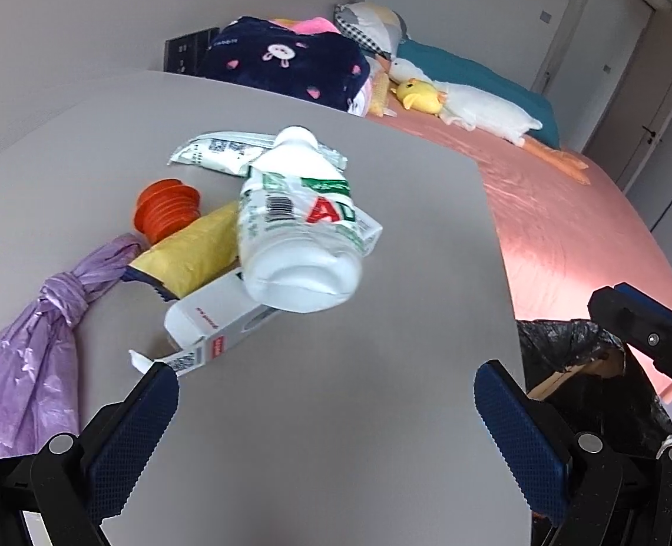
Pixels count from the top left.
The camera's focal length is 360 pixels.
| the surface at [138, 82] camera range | 39.0 cm. |
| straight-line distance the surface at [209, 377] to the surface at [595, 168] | 237.4 cm. |
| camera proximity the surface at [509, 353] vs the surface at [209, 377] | The surface at [209, 377]. |
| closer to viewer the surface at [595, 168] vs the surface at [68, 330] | The surface at [68, 330]. |
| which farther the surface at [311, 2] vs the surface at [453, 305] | The surface at [311, 2]. |
